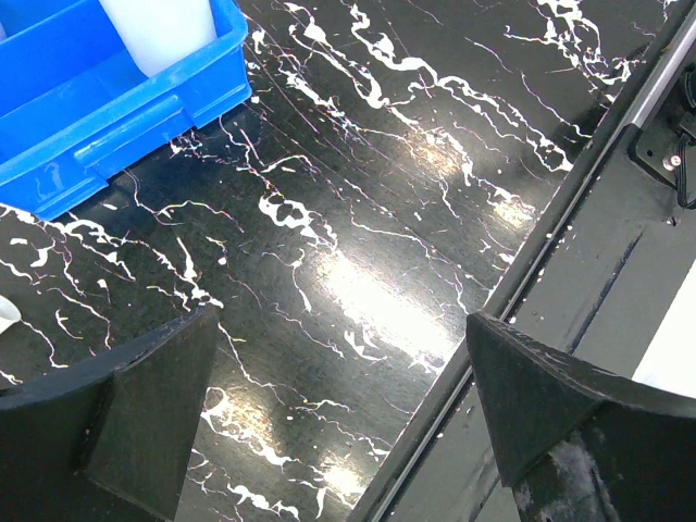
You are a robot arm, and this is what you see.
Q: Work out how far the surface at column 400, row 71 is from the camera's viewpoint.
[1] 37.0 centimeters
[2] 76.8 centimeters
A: 1
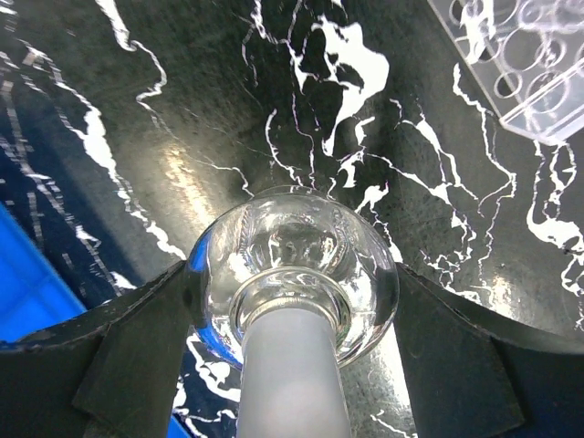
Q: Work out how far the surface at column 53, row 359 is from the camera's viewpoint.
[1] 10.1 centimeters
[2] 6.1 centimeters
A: 2
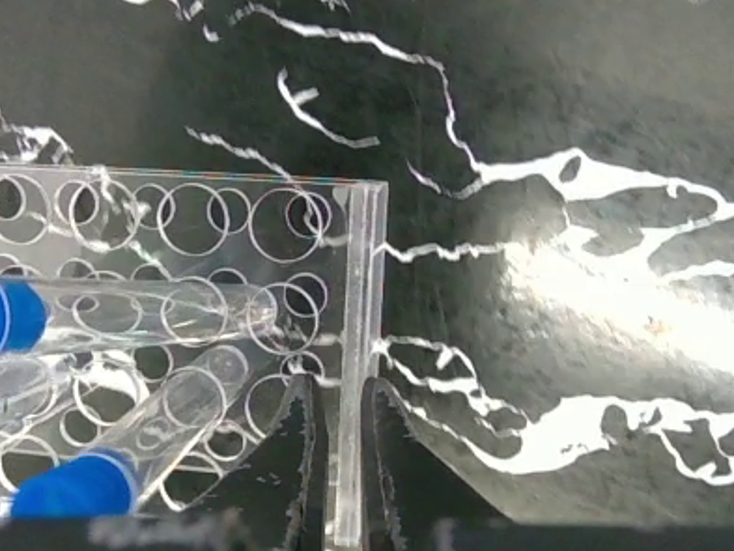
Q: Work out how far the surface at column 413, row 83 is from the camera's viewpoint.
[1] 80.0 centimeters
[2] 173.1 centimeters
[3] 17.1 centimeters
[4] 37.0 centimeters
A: 3
